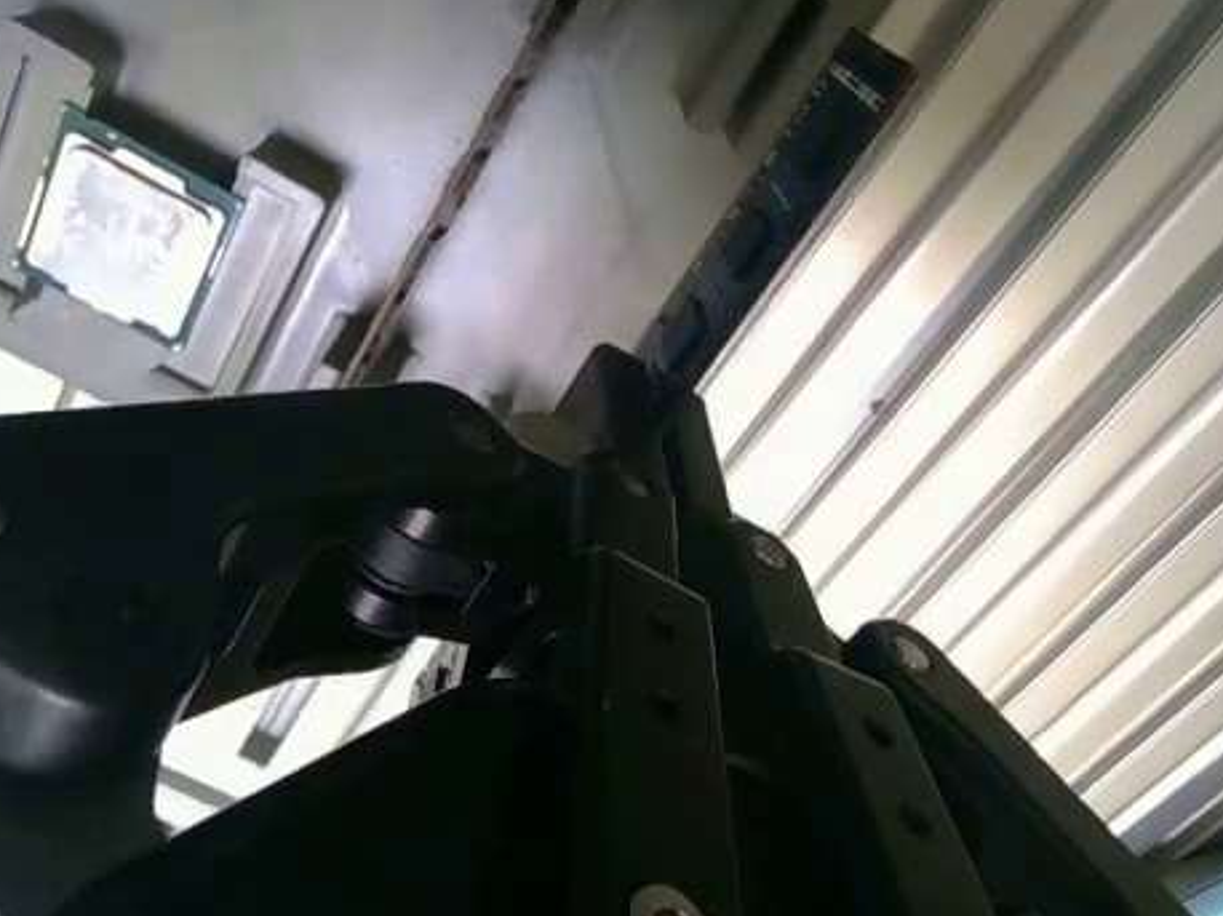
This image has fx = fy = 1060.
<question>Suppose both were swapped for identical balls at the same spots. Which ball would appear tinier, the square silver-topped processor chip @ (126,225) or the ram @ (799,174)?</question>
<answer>the square silver-topped processor chip</answer>
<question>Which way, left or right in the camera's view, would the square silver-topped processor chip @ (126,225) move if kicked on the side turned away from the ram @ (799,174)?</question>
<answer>right</answer>
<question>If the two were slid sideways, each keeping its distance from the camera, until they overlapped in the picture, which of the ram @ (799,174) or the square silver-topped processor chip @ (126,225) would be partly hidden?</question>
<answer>the square silver-topped processor chip</answer>
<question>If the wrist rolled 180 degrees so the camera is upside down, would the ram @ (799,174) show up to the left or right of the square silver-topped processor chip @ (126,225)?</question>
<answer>left</answer>
